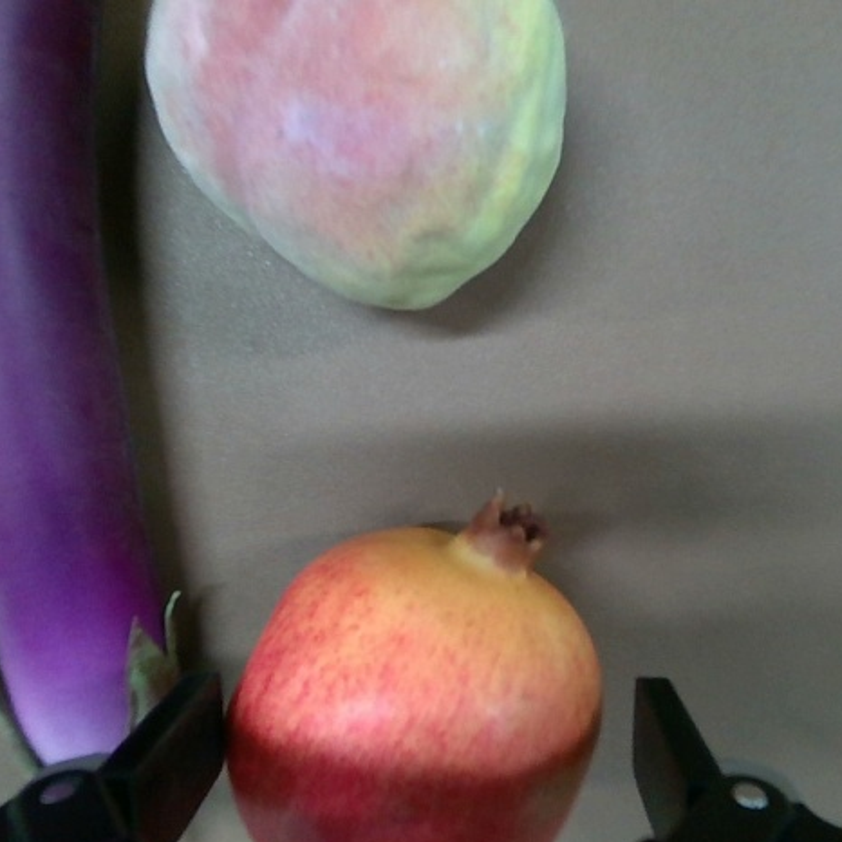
If a crop mistakenly cut the purple eggplant out of the photo, which half was kept, left or right? Answer: right
With x increasing toward the image's left edge, which of the peach or the purple eggplant has the smaller x? Answer: the peach
